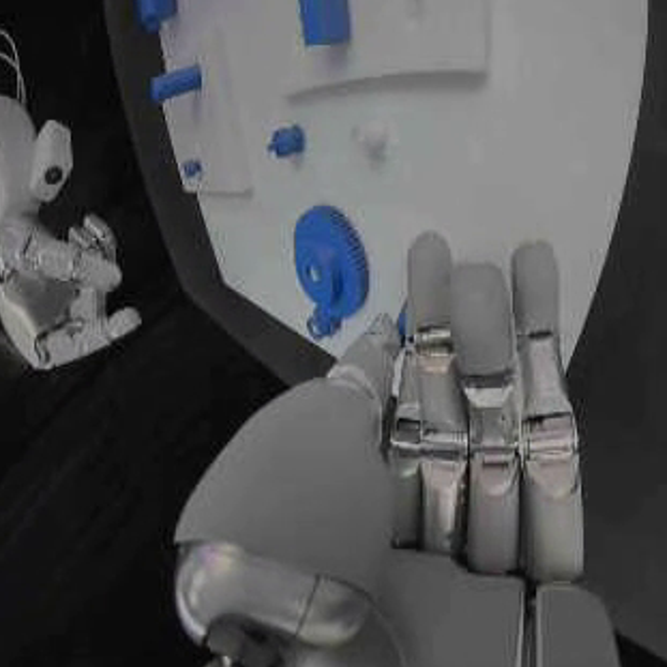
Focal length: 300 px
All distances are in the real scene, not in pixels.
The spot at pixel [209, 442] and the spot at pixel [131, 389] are 451 mm apart.
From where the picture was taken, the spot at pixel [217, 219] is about 292 mm away.
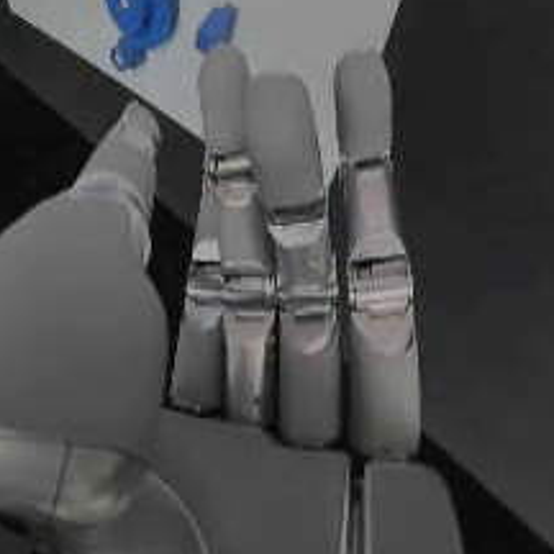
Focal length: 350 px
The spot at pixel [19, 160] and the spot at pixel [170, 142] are 752 mm apart.
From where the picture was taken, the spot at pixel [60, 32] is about 232 mm away.
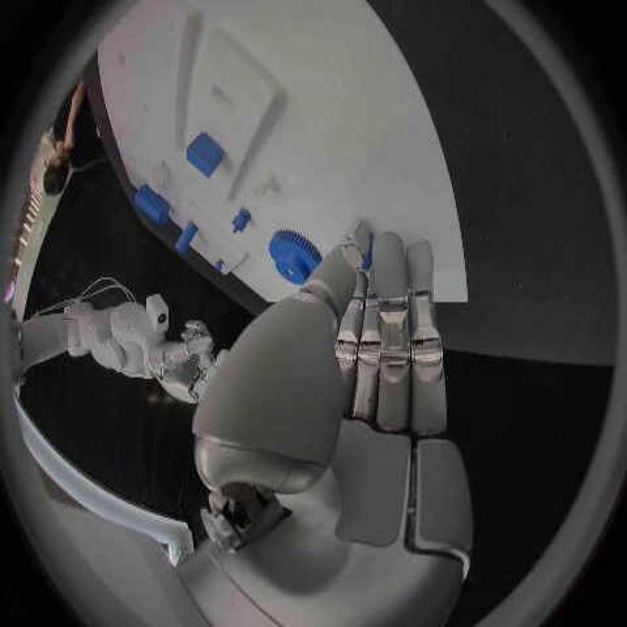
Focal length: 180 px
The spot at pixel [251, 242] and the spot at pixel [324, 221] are 112 mm apart.
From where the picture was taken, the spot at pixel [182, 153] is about 109 mm away.
